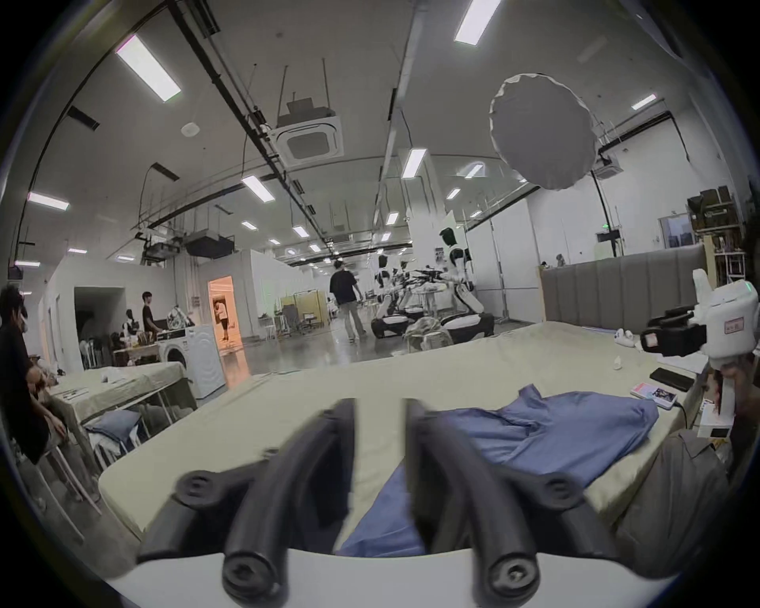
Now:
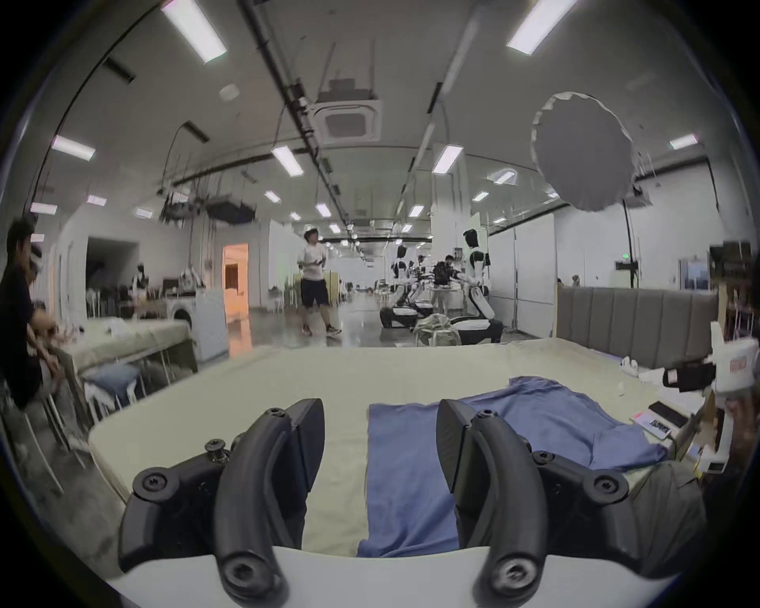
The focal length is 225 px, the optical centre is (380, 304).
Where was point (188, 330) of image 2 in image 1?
[182, 369]
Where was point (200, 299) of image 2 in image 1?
[191, 337]
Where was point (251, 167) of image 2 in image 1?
[224, 199]
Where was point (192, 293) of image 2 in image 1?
[182, 332]
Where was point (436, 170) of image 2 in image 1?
[405, 175]
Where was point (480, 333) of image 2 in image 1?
[472, 329]
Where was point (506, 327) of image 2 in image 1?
[497, 318]
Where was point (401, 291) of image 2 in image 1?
[389, 300]
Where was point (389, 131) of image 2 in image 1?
[352, 144]
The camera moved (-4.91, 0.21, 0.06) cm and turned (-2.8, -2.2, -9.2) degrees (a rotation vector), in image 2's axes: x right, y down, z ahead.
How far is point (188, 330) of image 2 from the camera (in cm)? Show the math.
Match in image 1: (182, 369)
Lens distortion: too large to triangulate
Estimated depth: about 143.2 cm
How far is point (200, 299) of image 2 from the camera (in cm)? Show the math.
Match in image 1: (191, 337)
Lens distortion: too large to triangulate
Estimated depth: about 200.5 cm
